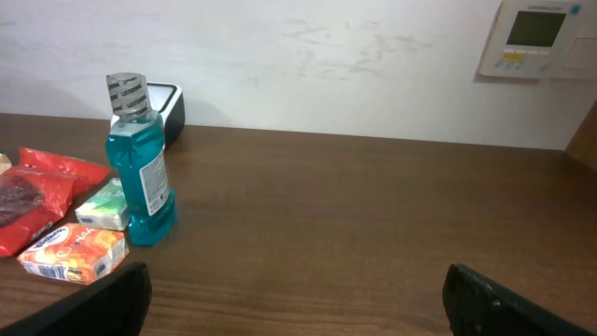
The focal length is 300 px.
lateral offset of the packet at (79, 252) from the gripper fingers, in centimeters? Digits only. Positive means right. -19.9
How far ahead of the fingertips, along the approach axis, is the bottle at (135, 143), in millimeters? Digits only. 184
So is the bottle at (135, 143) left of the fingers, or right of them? left
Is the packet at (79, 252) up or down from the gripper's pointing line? down
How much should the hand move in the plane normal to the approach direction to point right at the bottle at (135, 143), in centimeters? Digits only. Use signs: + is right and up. -14.6, -2.3
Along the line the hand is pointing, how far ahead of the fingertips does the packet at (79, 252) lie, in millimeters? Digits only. 144
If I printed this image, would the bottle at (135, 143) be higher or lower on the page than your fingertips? higher
